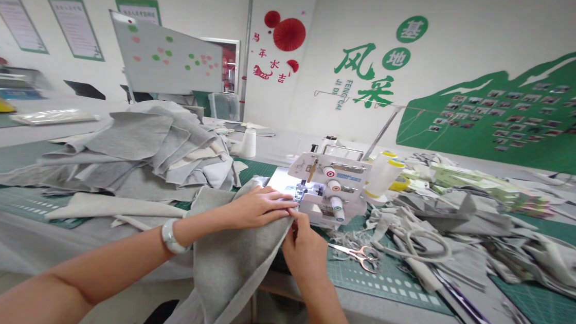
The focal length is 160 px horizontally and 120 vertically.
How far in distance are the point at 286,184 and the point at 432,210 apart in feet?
1.487

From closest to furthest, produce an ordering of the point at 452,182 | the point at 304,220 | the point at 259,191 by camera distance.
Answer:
the point at 304,220 → the point at 259,191 → the point at 452,182

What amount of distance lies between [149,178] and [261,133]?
0.764 metres

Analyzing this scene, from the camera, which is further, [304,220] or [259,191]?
[259,191]

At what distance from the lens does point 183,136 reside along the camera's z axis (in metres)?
0.464

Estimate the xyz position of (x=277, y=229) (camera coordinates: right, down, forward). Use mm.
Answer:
(-20, 163, 302)

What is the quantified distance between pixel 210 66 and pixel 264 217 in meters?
3.286

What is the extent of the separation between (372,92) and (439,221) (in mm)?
3102

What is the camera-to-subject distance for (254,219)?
27.3cm

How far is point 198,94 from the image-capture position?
252.0cm

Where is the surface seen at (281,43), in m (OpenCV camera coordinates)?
(-0.094, -2.155, 2.081)

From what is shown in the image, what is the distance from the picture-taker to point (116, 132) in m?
0.413

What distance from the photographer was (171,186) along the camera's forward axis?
0.451m

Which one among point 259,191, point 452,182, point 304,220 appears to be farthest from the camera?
point 452,182

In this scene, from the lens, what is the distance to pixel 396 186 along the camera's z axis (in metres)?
0.706

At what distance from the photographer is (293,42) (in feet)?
6.861

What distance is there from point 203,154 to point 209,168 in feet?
0.214

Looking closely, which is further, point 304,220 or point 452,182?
point 452,182

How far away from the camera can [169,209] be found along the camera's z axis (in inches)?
15.11

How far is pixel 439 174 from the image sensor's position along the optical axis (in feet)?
2.581

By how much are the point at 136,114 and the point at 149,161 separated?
0.583ft

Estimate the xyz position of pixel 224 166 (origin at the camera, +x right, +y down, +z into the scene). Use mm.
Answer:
(-220, 21, 543)
